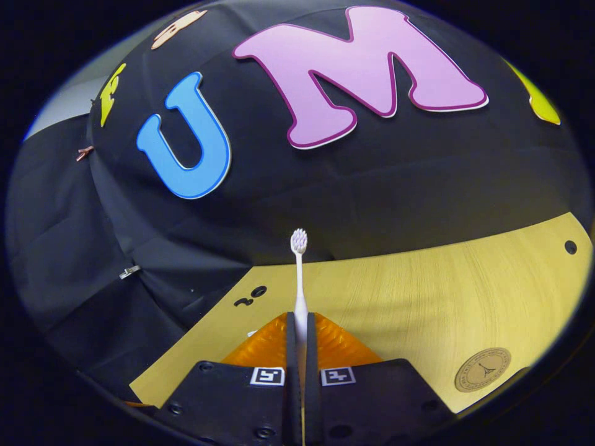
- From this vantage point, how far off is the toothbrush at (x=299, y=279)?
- 0.164m
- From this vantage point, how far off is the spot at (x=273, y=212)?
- 0.444m
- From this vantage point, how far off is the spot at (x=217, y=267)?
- 0.652m
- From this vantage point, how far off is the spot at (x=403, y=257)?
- 0.413m
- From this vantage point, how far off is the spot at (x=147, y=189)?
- 0.491m
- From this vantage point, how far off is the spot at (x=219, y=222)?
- 0.520m
